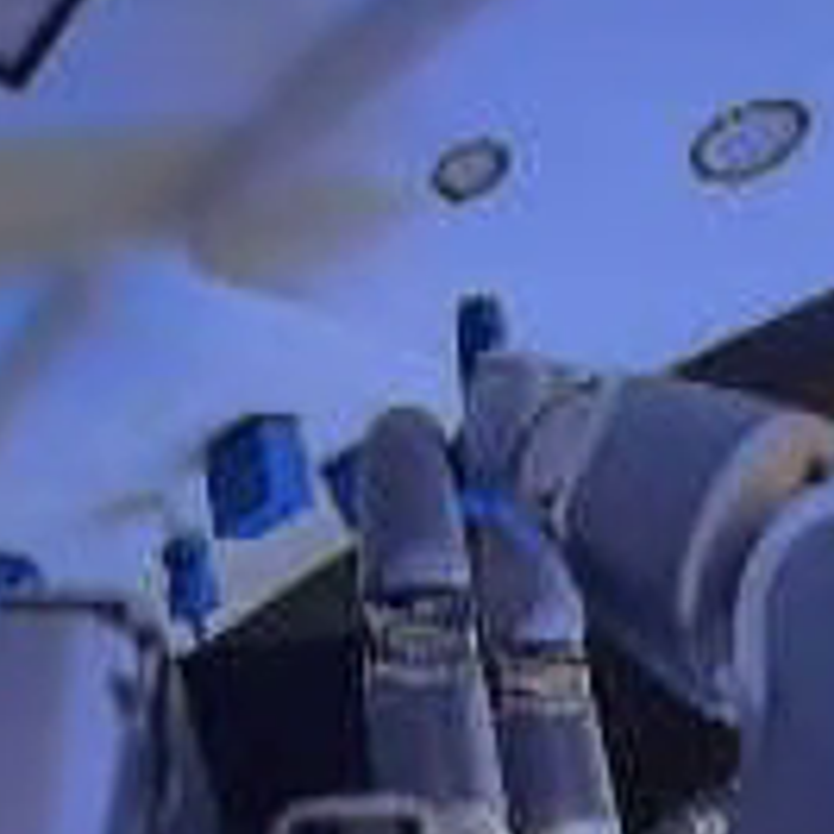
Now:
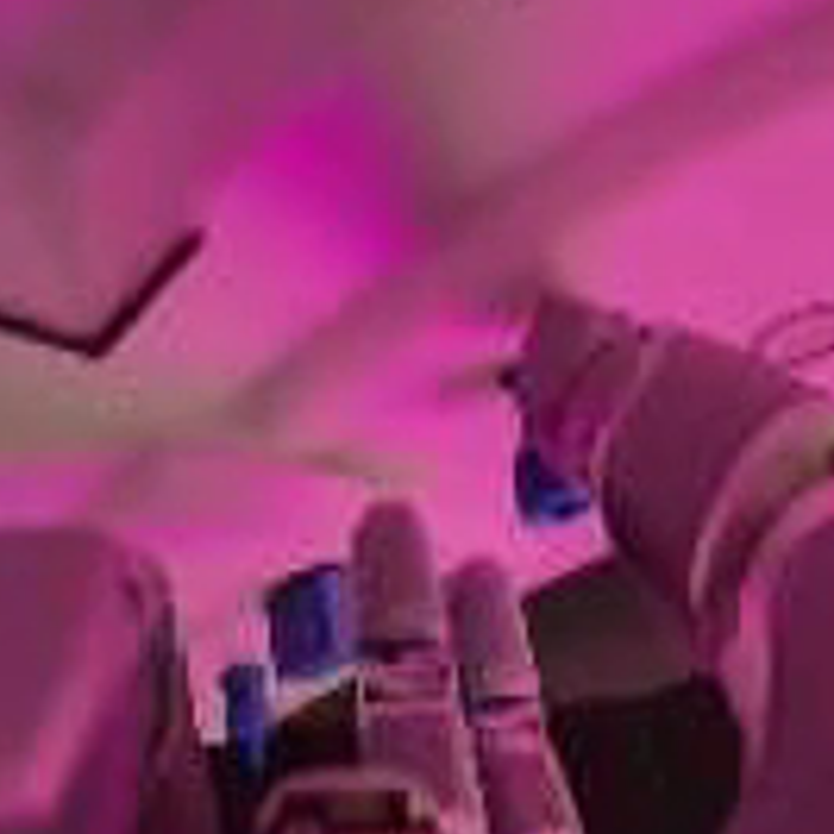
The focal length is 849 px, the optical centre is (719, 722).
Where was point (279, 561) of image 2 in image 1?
[222, 409]
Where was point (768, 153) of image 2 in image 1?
out of view
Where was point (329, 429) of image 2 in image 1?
[263, 238]
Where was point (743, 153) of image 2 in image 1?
out of view
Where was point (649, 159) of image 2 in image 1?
out of view
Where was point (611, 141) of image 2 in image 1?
out of view
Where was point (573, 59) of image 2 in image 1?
out of view
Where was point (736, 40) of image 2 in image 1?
out of view
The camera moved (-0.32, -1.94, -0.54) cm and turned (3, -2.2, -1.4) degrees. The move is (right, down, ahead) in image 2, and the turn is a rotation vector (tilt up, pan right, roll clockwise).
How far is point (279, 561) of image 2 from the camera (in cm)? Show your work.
Same point in image 1: (222, 409)
Lens distortion: too large to triangulate
Estimated depth ≈ 16.8 cm
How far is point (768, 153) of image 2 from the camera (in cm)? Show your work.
Same point in image 1: out of view, so can't triangulate
Estimated depth ≈ 10.4 cm
